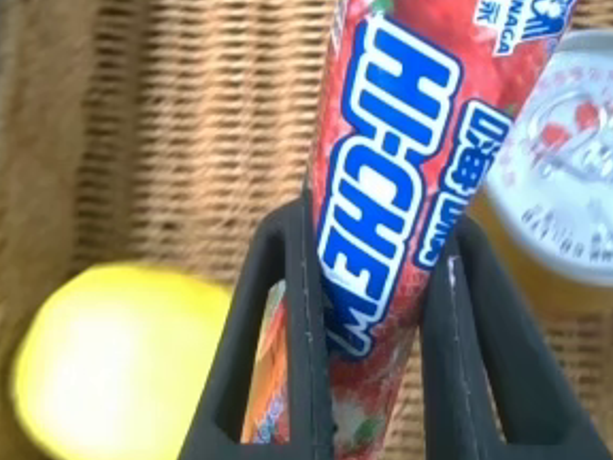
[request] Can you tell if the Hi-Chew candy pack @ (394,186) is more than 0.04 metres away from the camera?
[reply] yes
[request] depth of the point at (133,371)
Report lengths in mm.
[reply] 175 millimetres
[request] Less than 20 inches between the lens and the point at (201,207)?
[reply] yes
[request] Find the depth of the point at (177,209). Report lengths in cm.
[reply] 25 centimetres
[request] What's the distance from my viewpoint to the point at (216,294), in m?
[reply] 0.19 metres
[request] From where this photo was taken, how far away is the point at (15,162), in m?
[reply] 0.19 metres
